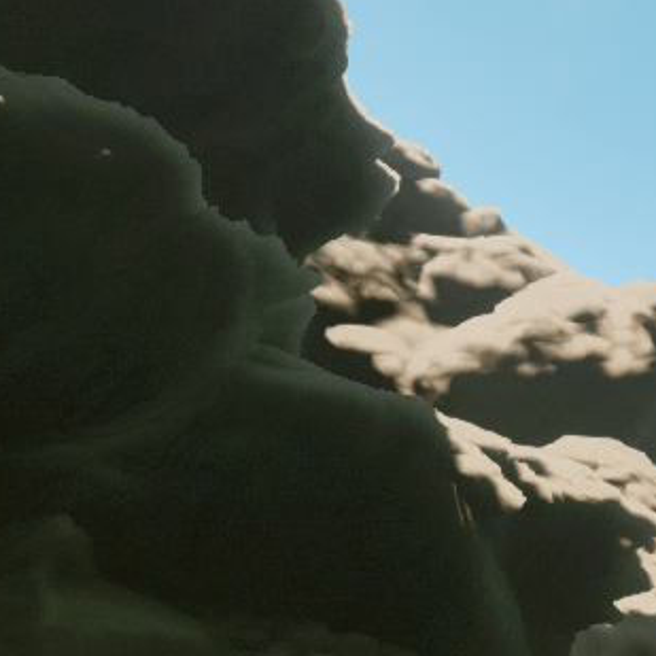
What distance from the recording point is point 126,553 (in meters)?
22.6

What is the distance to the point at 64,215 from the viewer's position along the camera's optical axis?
2169 centimetres

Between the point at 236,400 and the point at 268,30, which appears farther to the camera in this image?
the point at 268,30

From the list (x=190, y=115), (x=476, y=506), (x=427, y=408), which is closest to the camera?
(x=476, y=506)

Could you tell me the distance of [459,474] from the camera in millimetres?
29103

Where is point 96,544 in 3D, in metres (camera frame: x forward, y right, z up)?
(22.21, -6.87, -6.75)

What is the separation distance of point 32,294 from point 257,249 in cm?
884

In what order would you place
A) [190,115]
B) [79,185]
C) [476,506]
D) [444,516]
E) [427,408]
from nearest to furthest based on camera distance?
[79,185] → [444,516] → [476,506] → [427,408] → [190,115]

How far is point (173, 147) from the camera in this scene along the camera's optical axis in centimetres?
2514

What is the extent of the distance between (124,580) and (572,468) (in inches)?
979

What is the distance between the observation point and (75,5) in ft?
117

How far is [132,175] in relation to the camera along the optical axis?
22815mm

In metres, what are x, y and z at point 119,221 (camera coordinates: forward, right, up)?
(22.87, -6.16, 3.20)

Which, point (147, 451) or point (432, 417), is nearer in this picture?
point (147, 451)

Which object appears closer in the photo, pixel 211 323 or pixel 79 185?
pixel 79 185

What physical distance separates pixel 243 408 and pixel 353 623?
9366mm

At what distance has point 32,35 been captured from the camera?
3579 centimetres

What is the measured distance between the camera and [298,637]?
22.8m

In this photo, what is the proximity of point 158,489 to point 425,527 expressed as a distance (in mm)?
10099

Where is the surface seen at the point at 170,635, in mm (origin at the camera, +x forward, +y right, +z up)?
(19780, -4240, -8732)

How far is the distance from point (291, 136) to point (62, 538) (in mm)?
36821

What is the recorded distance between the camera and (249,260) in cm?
2640

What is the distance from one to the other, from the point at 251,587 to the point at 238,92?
3031 centimetres
